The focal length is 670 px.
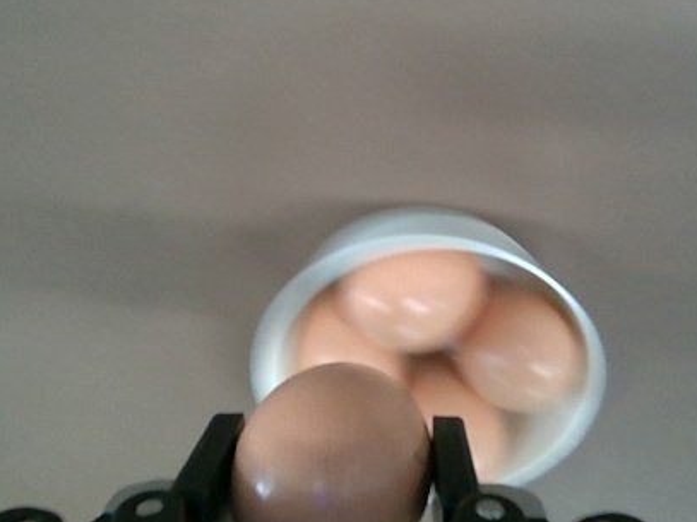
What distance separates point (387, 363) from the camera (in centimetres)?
23.9

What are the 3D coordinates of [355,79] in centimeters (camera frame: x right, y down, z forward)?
(0.3, -6.3, 22.5)

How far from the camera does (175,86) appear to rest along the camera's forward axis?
0.760 ft

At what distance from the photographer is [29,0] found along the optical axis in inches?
8.68

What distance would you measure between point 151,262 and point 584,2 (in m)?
0.188

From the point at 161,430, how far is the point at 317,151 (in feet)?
0.525

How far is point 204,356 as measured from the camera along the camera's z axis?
0.964 ft

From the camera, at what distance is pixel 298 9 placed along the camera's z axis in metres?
0.215

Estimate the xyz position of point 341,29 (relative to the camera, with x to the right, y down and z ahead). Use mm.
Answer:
(-2, -77, 217)

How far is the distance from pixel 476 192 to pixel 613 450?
149 mm

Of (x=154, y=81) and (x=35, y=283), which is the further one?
(x=35, y=283)

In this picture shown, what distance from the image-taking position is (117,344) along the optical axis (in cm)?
29.4

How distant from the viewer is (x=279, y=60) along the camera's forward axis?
0.736 ft

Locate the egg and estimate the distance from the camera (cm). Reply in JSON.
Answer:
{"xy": [331, 473], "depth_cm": 13.8}

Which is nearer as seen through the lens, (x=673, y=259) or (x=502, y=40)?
(x=502, y=40)

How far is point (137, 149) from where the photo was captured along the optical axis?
0.245 meters

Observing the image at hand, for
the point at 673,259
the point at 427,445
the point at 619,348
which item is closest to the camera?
the point at 427,445

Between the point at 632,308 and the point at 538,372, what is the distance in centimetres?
7.1
